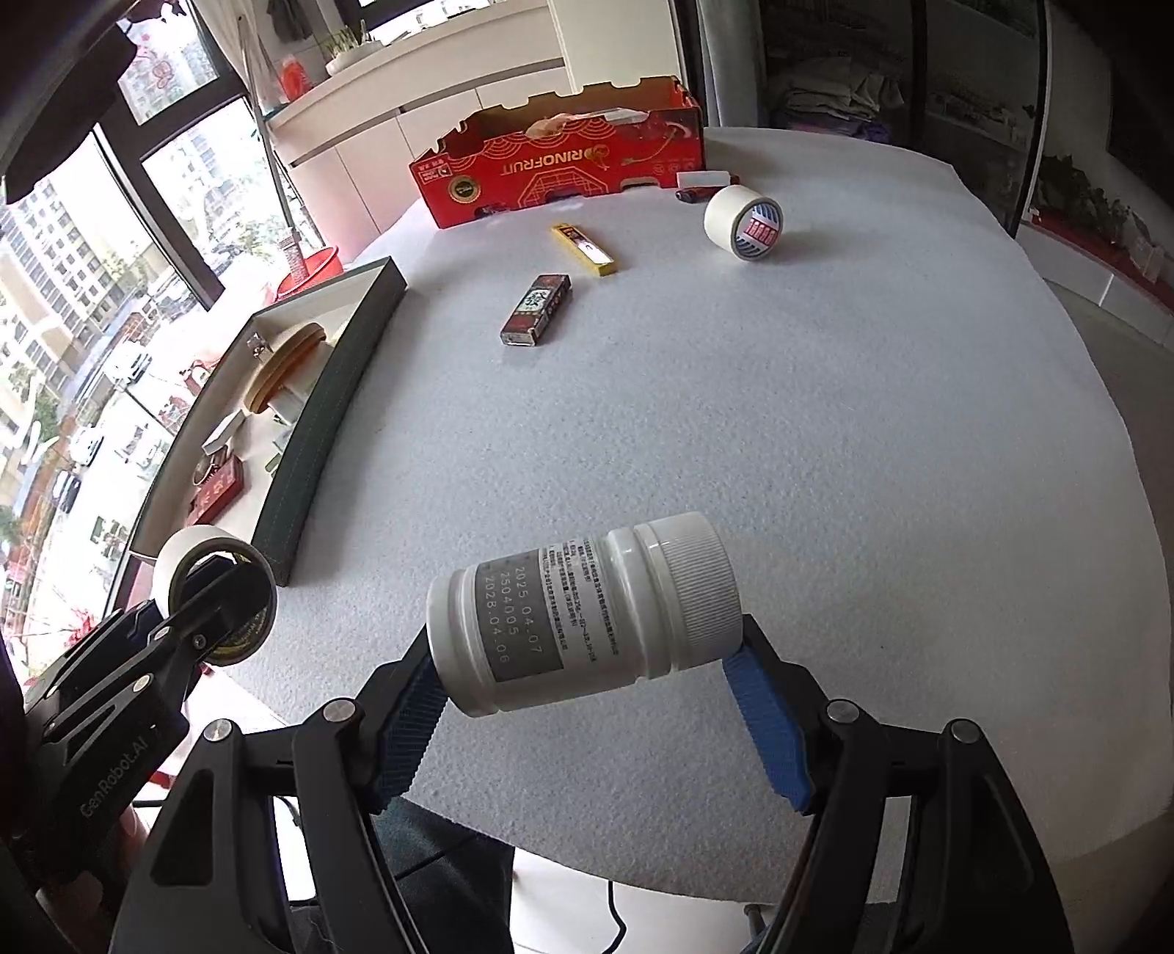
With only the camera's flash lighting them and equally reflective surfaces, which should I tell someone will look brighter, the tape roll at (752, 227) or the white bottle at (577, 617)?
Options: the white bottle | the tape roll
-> the white bottle
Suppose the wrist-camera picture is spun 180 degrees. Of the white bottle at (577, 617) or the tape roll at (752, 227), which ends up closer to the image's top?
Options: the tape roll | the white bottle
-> the white bottle
